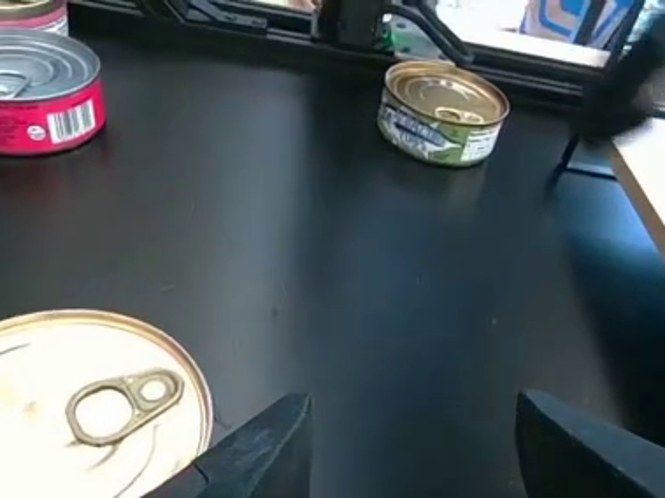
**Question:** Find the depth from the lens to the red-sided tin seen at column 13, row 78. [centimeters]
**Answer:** approximately 29.4 cm

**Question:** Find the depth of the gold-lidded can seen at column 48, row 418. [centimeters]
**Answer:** approximately 15.6 cm

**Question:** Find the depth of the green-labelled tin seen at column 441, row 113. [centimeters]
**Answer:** approximately 37.2 cm

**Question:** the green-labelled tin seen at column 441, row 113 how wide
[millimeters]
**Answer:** approximately 82 mm

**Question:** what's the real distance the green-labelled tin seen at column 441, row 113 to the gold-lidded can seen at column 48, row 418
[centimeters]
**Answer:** approximately 30.3 cm

